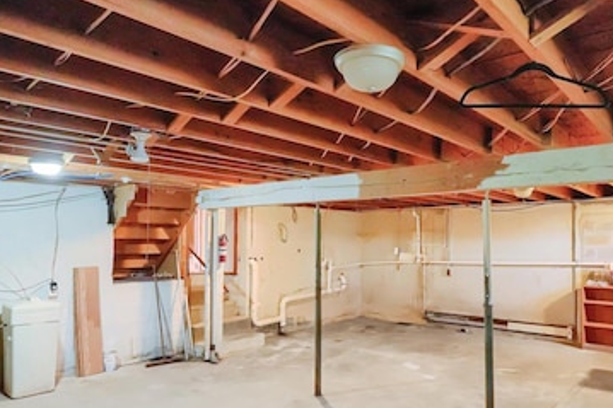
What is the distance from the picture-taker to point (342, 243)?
805 centimetres

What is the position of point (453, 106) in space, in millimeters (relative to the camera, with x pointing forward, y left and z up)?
(2730, -878, 565)

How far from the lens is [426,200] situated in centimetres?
703

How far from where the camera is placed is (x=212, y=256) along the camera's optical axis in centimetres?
538

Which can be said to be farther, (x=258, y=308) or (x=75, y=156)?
(x=258, y=308)

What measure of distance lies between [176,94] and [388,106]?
104cm

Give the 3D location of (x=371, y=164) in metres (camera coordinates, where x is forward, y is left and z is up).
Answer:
(4.07, -0.59, 0.33)

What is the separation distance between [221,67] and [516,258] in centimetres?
567

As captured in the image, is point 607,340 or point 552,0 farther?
point 607,340

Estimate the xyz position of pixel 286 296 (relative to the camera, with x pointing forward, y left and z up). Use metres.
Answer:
(6.99, 0.26, -1.39)

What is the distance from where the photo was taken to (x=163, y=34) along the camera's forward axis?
2010mm

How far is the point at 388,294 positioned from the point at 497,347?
2.71 metres

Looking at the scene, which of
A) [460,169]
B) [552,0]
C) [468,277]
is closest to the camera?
[552,0]

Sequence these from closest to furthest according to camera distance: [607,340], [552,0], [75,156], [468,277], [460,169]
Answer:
[552,0]
[460,169]
[75,156]
[607,340]
[468,277]

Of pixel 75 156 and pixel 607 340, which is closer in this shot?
pixel 75 156

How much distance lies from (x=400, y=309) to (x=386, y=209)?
5.74 ft

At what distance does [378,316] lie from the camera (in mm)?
7973

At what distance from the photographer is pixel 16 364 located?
411 centimetres

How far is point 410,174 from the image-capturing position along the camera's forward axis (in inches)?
129

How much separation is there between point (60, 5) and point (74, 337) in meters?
3.94

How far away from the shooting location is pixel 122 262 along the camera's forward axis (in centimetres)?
587

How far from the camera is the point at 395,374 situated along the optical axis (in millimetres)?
4443

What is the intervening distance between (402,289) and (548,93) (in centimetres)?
596
